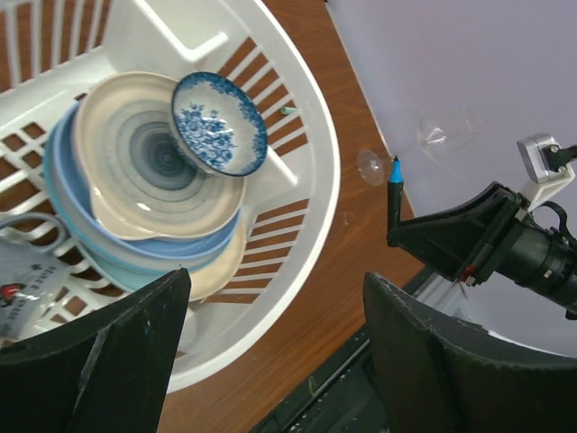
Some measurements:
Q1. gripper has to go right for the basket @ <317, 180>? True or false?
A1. true

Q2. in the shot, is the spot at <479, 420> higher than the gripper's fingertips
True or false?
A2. false

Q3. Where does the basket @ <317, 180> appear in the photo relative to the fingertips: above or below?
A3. above

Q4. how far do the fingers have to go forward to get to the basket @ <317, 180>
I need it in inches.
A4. 9.0 in

